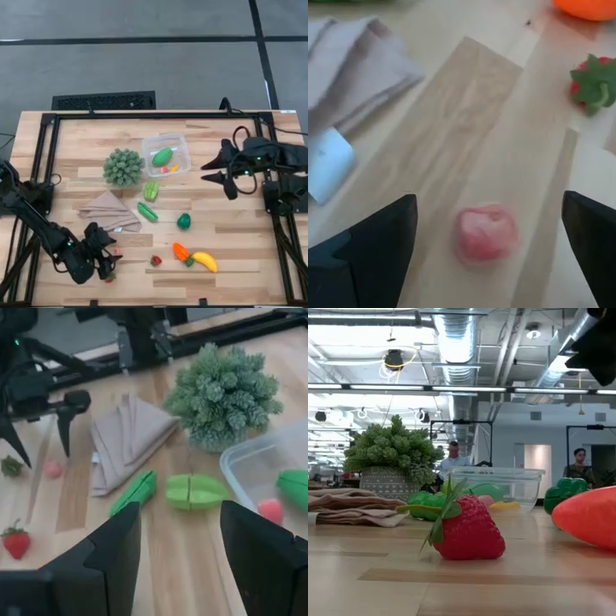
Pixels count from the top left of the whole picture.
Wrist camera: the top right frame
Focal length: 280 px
Question: Looking at this frame, how far are the fingertips from the pale pink strawberry @ x=486, y=232? Report lengths in inches. Leave out the unit.
Answer: 0.5

